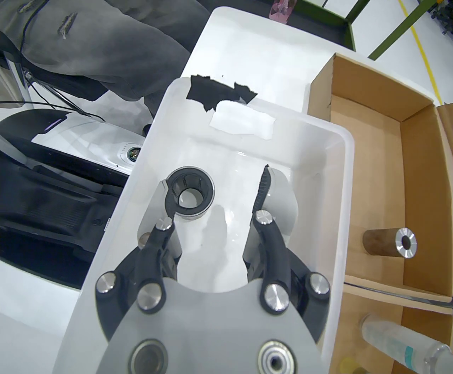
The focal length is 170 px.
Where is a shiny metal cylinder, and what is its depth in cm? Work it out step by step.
Position in the image: (386, 242)
Edge pixels: (389, 228), (389, 256)
Apparent size = 256 - 228 = 28 px
Real size ≈ 3.6 cm
Distance from the camera = focal length · real size / apparent size = 170 · 3.6 / 28 = 21.9 cm
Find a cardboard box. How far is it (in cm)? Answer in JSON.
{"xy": [401, 177], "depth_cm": 28.2}
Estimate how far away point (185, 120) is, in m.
0.226
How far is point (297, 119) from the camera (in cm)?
17.5
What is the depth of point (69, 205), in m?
0.489
